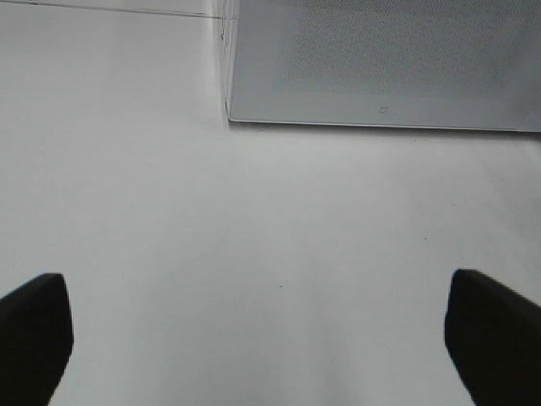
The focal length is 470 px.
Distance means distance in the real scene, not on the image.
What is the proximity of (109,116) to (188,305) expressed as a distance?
0.255 m

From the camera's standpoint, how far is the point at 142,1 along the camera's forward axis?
69.5 cm

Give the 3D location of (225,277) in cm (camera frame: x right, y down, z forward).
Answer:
(-4.0, 6.5, 41.7)

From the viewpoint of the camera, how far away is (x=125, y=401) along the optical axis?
344 mm

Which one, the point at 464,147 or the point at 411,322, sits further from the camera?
the point at 464,147

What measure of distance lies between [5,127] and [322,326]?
0.389m

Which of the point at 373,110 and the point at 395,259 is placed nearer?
the point at 395,259

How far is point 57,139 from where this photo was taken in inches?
19.69

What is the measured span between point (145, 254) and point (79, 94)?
243 millimetres

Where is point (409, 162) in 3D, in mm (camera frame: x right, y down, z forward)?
(156, -46, 534)

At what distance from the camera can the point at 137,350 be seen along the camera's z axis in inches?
14.46

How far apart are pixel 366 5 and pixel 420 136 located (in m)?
0.190

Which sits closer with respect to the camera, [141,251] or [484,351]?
[484,351]

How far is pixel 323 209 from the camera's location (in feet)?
1.562

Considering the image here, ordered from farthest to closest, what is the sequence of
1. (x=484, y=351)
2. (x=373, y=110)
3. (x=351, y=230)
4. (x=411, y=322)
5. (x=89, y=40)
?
1. (x=89, y=40)
2. (x=373, y=110)
3. (x=351, y=230)
4. (x=411, y=322)
5. (x=484, y=351)

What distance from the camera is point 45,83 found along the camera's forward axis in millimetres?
554

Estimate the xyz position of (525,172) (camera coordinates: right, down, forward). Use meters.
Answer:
(0.287, -0.034, 0.543)

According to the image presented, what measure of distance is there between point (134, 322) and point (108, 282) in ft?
0.143

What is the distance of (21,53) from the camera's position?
58.7 centimetres

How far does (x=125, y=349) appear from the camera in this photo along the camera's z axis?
0.367 m

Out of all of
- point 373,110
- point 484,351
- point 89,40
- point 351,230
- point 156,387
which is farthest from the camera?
point 89,40

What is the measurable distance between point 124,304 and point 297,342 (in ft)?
0.471

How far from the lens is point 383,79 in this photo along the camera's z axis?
0.498 meters
